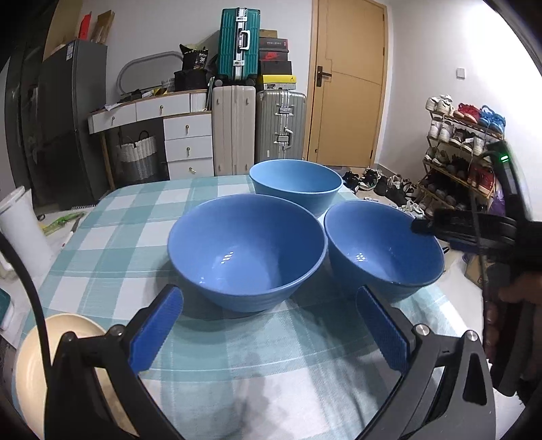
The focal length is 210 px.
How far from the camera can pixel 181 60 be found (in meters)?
1.209

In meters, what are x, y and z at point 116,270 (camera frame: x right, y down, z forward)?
(-0.236, 0.071, 0.255)

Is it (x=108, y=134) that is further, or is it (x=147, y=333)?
(x=108, y=134)

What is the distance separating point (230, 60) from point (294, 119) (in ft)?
2.048

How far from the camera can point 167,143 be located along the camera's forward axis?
1244 mm

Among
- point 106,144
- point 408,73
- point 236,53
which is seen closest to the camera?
point 236,53

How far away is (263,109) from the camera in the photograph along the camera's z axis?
1244mm

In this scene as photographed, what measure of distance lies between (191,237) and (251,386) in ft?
0.584

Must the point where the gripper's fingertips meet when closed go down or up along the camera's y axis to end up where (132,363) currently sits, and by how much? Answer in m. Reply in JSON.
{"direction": "down", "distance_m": 0.017}

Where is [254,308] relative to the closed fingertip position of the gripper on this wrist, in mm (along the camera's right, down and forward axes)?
(-14, 46, 58)

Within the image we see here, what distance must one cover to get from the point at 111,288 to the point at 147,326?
23.9cm

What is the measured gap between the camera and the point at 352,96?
1727 mm

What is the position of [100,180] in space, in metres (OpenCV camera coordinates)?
(-1.438, -0.380, 1.315)

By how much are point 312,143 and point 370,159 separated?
80.6 centimetres

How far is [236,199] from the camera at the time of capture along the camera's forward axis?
0.278 m

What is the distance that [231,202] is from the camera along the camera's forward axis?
0.905ft

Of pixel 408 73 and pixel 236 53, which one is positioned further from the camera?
pixel 408 73

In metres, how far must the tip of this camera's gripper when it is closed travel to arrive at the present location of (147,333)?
0.082

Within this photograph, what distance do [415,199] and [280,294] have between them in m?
1.886

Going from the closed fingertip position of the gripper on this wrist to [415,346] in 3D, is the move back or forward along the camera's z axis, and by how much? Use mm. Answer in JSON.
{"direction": "back", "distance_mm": 75}

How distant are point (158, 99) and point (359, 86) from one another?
1882mm

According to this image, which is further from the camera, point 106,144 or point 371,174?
point 371,174

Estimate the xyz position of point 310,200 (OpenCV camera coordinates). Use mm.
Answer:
(63, -36, 303)

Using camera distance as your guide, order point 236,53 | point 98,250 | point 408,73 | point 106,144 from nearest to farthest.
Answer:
point 98,250, point 236,53, point 106,144, point 408,73

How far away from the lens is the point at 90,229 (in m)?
0.328

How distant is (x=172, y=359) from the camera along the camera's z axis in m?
0.166

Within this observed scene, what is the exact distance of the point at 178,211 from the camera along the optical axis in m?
0.405
